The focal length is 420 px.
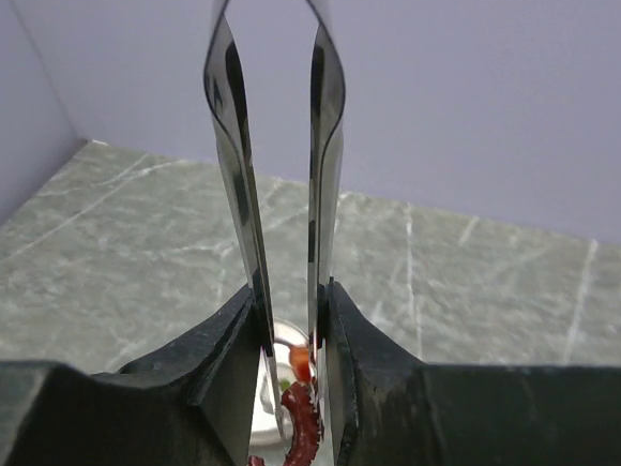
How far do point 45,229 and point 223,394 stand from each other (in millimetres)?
602

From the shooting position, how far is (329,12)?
17.59 inches

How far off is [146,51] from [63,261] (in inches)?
11.66

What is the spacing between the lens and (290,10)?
45.8cm

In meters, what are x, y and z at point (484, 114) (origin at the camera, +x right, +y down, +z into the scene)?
(0.198, -0.135, 0.480)

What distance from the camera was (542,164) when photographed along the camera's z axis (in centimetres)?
50.0

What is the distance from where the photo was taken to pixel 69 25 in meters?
0.566

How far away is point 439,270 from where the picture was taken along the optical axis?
51.7 cm

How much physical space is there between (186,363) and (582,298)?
0.535 meters

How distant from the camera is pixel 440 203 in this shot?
0.584 meters

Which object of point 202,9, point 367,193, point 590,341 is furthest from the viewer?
point 367,193

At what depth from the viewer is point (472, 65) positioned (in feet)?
1.460

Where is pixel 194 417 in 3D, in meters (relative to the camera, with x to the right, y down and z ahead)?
(-0.018, 0.028, 0.063)

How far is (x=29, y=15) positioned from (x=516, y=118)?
0.651 m

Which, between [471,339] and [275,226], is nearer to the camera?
[471,339]

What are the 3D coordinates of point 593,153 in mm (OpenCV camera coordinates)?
(319, -89, 472)

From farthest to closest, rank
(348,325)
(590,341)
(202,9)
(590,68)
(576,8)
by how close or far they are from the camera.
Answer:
(202,9)
(590,341)
(590,68)
(576,8)
(348,325)

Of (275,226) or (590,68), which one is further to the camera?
(275,226)

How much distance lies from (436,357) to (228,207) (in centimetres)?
33.5

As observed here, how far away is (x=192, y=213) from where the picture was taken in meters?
0.586

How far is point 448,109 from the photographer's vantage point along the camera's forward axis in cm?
48.9

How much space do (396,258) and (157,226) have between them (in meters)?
0.321

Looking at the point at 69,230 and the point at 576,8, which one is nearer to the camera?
the point at 576,8
